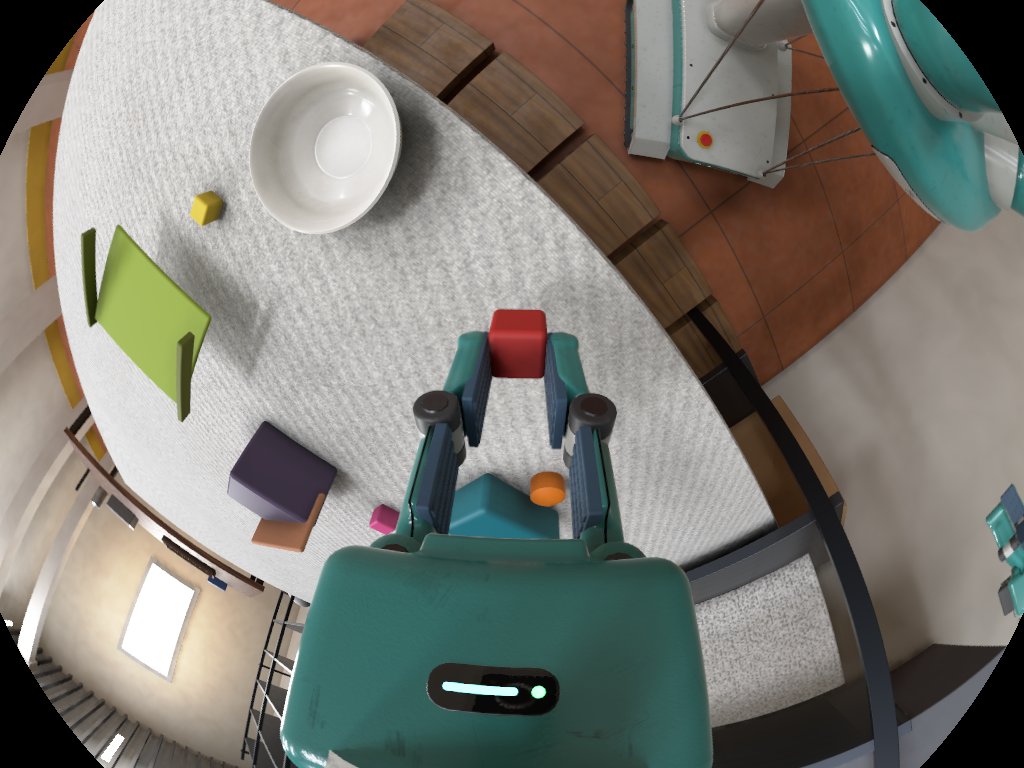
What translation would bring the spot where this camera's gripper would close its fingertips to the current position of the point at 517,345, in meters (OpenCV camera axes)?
(0.000, -0.012, -0.001)

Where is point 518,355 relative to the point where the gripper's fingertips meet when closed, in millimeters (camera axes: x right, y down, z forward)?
(1, -8, 2)

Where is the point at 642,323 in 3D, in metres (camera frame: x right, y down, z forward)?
(0.113, -0.052, 0.274)

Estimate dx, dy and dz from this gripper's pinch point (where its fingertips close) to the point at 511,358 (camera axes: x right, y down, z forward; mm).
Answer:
(-2, -7, 3)

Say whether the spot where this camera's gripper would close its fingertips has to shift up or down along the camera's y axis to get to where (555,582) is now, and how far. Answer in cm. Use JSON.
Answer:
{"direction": "down", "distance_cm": 3.6}

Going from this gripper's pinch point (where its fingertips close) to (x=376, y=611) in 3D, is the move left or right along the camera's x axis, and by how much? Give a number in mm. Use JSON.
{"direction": "left", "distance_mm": 24}

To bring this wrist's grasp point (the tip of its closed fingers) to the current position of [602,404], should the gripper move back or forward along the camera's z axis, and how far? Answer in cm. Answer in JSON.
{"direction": "back", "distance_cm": 3.5}

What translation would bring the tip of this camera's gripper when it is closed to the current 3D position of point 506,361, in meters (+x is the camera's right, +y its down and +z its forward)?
(-0.004, -0.006, 0.004)

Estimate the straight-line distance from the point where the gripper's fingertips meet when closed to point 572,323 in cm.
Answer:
15.7

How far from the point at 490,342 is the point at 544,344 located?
0.86 inches

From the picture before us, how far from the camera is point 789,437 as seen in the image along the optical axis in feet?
1.837

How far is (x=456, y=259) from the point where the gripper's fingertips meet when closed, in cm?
15.1

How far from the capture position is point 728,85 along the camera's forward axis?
1.559ft

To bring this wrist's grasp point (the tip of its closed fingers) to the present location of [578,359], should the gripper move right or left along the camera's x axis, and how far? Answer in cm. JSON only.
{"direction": "right", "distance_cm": 2.3}

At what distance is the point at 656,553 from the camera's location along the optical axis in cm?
57.6

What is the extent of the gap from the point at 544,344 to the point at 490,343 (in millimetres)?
22

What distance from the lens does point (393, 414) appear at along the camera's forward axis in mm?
354

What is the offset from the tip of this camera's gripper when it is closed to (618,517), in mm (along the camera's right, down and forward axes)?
(26, 38, -56)

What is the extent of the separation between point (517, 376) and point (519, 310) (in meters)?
0.030

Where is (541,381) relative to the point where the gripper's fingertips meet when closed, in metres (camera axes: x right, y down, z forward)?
(0.026, 0.001, 0.181)
